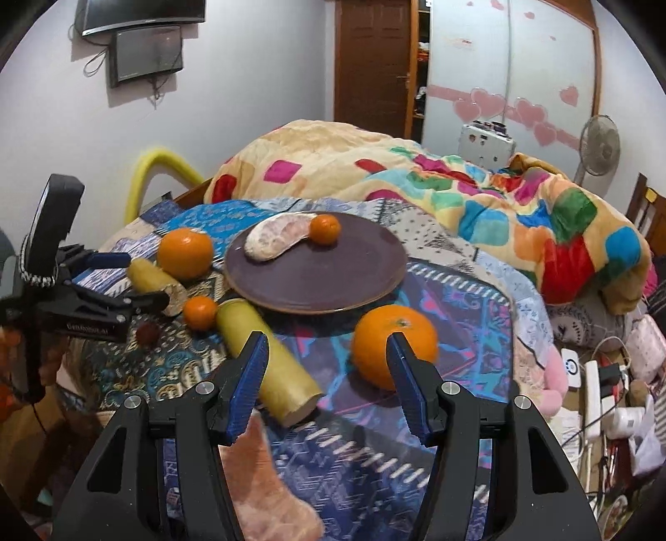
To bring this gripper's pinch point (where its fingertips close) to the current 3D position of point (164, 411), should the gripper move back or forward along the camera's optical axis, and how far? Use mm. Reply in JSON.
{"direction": "back", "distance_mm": 70}

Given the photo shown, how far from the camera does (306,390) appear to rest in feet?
0.464

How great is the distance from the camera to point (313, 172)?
1.954ft

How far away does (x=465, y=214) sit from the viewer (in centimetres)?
47.9

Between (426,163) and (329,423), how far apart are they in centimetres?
91.1

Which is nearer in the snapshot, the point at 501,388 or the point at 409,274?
the point at 501,388

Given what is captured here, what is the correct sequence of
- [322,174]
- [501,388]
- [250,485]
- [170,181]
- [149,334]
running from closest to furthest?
[250,485], [501,388], [149,334], [322,174], [170,181]

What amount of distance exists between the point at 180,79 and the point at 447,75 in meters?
1.780

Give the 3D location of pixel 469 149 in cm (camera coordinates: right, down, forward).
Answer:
(91.9, -80.7, 130.8)

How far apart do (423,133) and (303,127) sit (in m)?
1.398

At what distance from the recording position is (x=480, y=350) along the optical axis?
0.191m

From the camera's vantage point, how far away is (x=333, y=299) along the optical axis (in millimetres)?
232

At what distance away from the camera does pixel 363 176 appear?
1.923ft

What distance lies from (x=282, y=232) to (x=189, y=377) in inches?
7.52

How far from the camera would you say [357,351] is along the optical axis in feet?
0.554

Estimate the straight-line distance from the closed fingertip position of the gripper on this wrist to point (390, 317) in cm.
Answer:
6.1

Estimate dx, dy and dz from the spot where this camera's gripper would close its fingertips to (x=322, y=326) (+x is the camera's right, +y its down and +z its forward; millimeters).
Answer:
(-3, 7, 89)

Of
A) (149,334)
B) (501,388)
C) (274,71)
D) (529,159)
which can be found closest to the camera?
(501,388)

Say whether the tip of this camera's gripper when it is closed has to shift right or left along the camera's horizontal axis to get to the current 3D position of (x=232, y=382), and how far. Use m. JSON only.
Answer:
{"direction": "left", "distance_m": 0.032}

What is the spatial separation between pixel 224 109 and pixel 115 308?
1666 millimetres

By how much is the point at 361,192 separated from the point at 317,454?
1.502ft

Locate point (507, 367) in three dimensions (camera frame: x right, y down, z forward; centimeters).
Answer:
(16.0, 8.0, 17.4)

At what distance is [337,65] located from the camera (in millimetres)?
2035

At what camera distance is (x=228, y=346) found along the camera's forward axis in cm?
17.9

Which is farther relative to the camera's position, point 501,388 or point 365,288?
point 365,288

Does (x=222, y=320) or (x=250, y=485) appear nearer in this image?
(x=250, y=485)

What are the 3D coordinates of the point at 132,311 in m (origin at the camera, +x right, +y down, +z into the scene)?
(-0.145, 0.027, 0.152)
